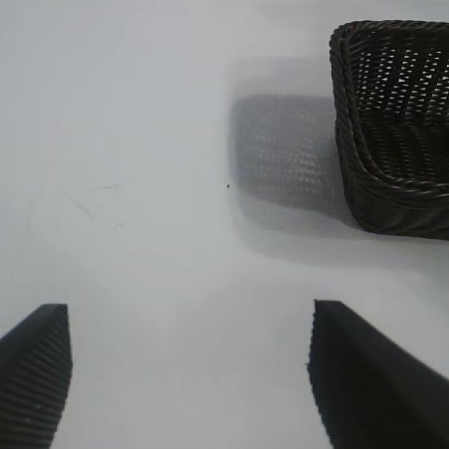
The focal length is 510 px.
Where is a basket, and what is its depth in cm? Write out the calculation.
Location: (420, 86)
Endpoints: (419, 22), (419, 236)
Span in the image = 236 - 22 = 214 px
True span: about 19.1 cm
Depth = focal length * true span / span in the image = 510 * 19.1 / 214 = 45.5 cm
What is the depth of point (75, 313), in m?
0.38
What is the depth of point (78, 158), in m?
0.48
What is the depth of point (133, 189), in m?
0.46
